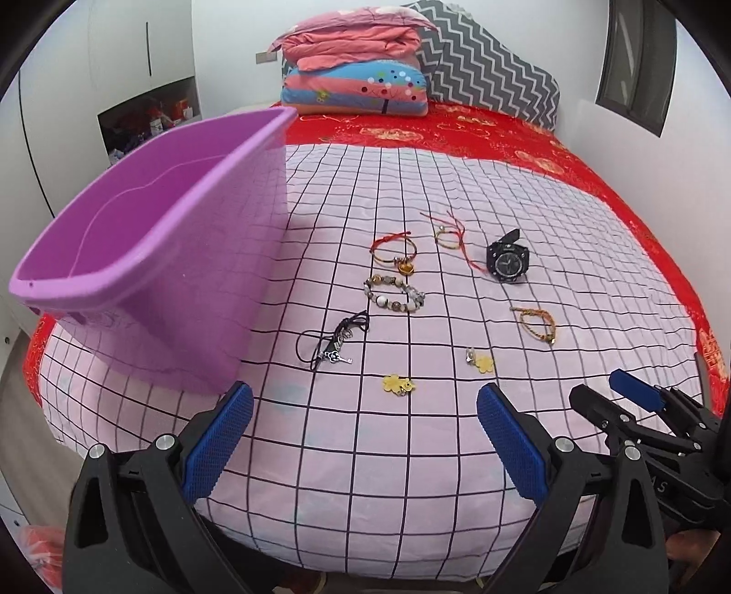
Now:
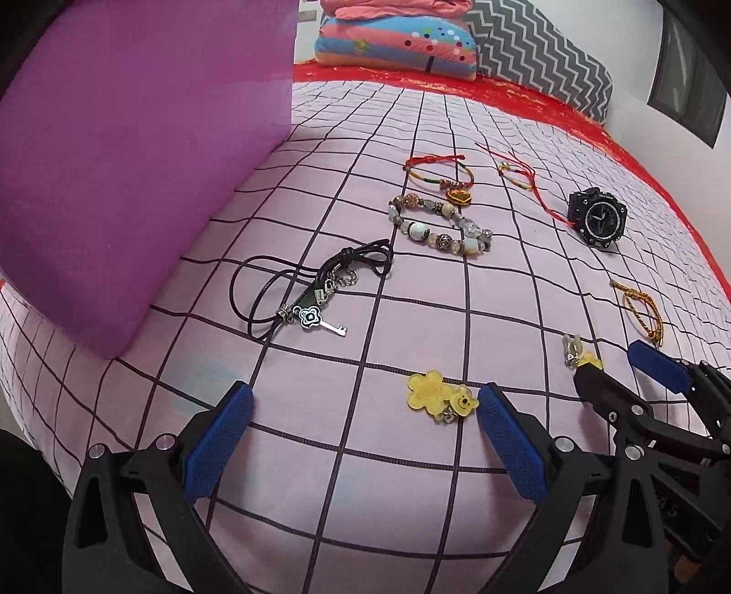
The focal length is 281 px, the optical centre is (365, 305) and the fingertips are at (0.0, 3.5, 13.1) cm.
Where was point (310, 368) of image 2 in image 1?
[338, 379]
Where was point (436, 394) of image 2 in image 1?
[396, 384]
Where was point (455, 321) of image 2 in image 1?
[403, 349]
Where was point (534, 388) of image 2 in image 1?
[447, 376]
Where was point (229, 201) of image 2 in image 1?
[266, 288]
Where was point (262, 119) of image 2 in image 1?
[269, 216]
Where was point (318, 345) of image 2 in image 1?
[340, 369]
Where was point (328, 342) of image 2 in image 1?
[344, 367]
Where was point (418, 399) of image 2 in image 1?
[388, 387]
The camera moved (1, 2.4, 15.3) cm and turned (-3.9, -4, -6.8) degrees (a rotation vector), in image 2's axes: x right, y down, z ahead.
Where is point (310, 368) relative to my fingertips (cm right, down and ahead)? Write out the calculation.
Same point in image 1: (338, 379)
Lens distortion: small
Without the rotation = (338, 379) rotated by (3.9, 4, 6.8) degrees = (351, 356)
Disparity in x = 351 - 310 = 41 px
Pixels from centre = 351 - 365 = -14 px
Depth = (focal length * move right - pixels from centre * move ahead) / disparity = (281 * 1 - (-14) * 15.3) / 41 = (281 - (-214.2)) / 41 = 495.2 / 41 = 12.1 cm
Right of the camera = (x - centre x) * depth / focal length = (310 - 365) * 12.1 / 281 = -2.4 cm
Down from the camera = (y - centre y) * depth / focal length = (368 - 305) * 12.1 / 281 = 2.7 cm
From the fingertips = (right, down, depth) - fingertips = (-2.4, 2.7, 12.1) - (0.0, 3.5, 13.1) = (-2.4, -0.8, -1.0) cm
Between the fingers? maybe
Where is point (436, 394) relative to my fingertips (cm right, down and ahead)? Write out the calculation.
Same point in image 1: (396, 384)
Lens distortion: too large to triangulate
Depth ~ 11.4 cm
Right of the camera ~ 3.0 cm
Down from the camera ~ 3.9 cm
From the fingertips = (right, down, depth) - fingertips = (3.0, 3.9, 11.4) - (0.0, 3.5, 13.1) = (3.0, 0.4, -1.7) cm
Between the fingers? maybe
